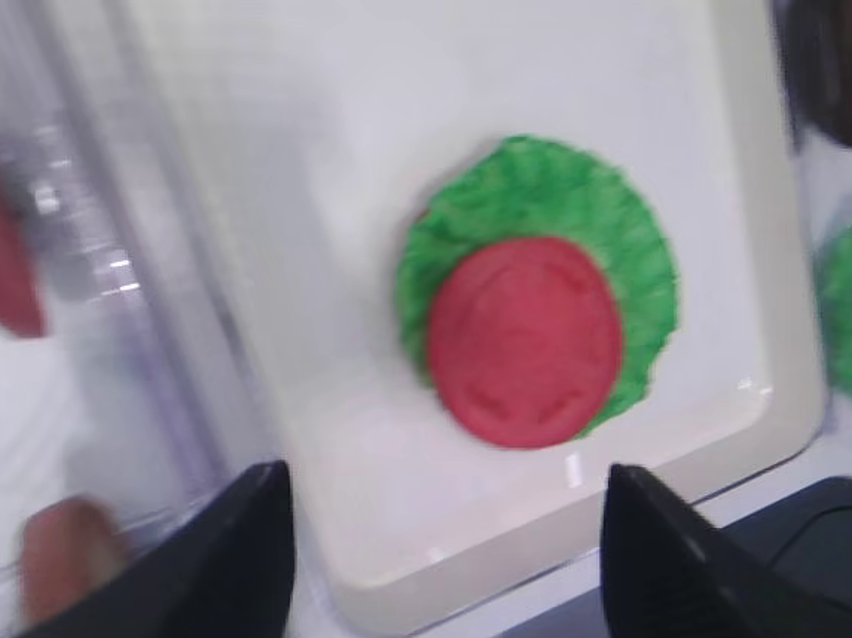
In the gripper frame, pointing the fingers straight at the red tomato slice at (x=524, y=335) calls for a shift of 2.8 cm right and 2.4 cm down.
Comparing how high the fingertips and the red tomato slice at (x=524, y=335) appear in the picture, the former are lower.
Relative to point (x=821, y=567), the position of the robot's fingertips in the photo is higher.
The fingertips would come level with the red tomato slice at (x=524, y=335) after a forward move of 12.8 cm.
